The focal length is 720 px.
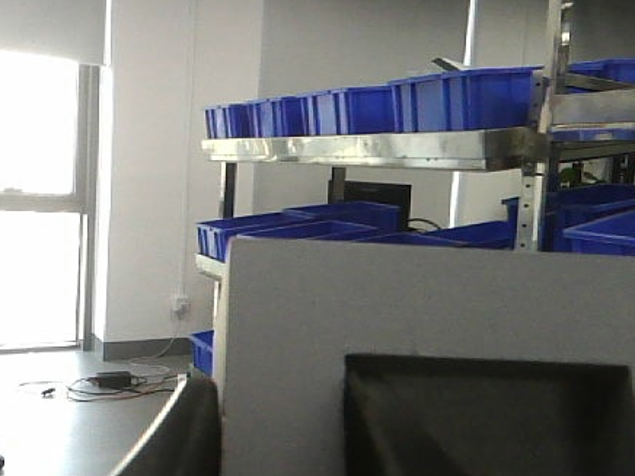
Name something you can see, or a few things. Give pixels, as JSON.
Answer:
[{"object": "bright window", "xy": [6, 201]}]

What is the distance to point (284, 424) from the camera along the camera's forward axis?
101 millimetres

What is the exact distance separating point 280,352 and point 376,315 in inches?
0.62

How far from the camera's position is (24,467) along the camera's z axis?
2.61 meters

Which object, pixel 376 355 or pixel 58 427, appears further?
pixel 58 427

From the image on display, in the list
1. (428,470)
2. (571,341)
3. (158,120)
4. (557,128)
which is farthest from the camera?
(158,120)

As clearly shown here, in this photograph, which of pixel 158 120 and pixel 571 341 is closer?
pixel 571 341

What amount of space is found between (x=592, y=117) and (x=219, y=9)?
3.22 m

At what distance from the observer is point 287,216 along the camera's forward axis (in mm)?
3264

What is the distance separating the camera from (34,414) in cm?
313.9

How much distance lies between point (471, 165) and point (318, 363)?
1.64 meters

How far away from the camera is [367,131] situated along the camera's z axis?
209.8 cm

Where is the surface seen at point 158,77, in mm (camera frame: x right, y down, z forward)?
(-939, -943, 4217)

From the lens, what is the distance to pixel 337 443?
0.338 feet

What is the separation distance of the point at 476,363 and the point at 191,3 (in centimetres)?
446.9

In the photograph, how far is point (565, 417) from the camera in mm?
117

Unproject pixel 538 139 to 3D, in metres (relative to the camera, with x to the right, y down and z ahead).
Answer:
(0.512, -0.231, 1.721)

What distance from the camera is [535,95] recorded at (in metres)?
1.73
